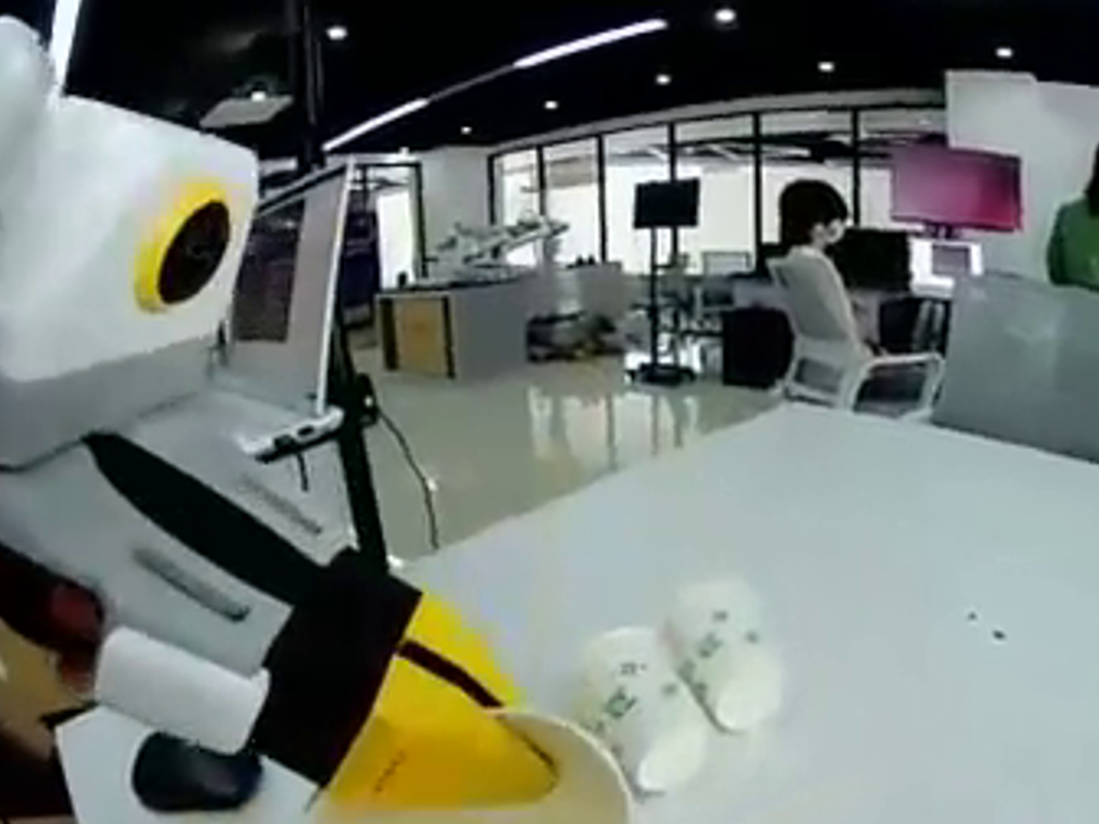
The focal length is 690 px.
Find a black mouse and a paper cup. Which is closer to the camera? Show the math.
Black mouse: pixel (178, 776), depth ≈ 34.6 cm
Paper cup: pixel (731, 665), depth ≈ 41.2 cm
Depths: 34.6 < 41.2
Answer: black mouse
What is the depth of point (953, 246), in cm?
266.0
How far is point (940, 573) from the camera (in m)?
0.608
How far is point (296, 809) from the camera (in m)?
0.357
